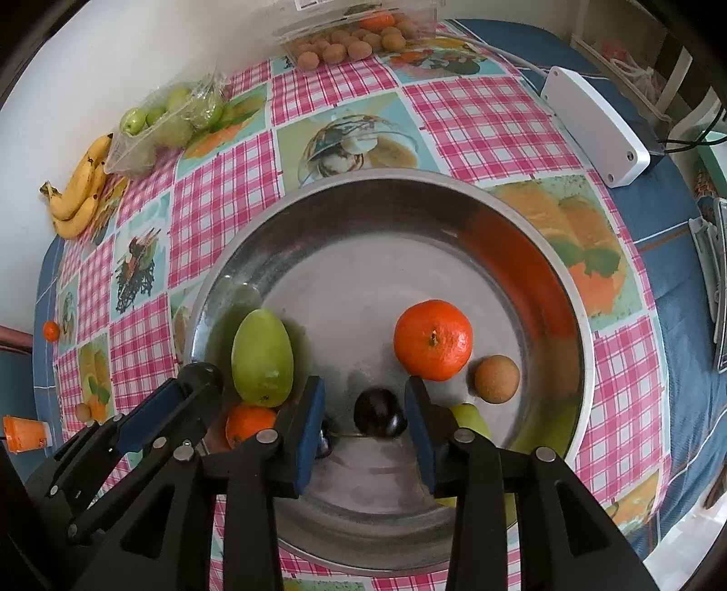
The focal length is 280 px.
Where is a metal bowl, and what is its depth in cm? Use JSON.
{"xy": [339, 257], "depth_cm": 17.0}
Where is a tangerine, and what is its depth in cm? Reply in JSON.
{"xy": [432, 335], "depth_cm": 12.0}
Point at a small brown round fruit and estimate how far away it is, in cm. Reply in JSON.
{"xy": [498, 374], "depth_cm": 12.5}
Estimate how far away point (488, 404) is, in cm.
13.9
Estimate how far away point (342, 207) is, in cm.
15.6
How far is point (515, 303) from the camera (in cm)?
14.0
